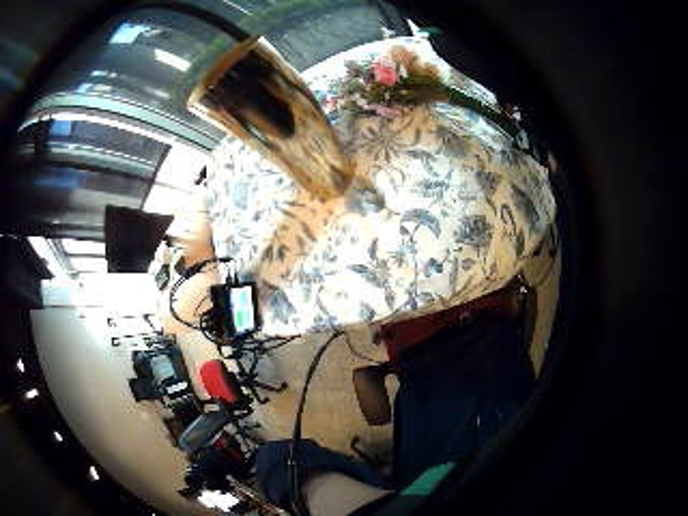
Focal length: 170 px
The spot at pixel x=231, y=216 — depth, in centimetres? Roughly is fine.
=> 48 centimetres from the camera.
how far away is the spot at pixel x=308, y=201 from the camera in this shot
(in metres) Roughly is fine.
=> It's about 0.34 metres away.
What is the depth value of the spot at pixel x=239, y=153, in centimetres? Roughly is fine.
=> About 47 centimetres from the camera.
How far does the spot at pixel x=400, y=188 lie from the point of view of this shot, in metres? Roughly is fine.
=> Estimated at 0.25 metres.
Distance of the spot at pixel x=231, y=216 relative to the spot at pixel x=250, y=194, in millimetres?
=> My estimate is 94 millimetres.
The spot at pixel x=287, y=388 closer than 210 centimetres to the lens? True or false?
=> true
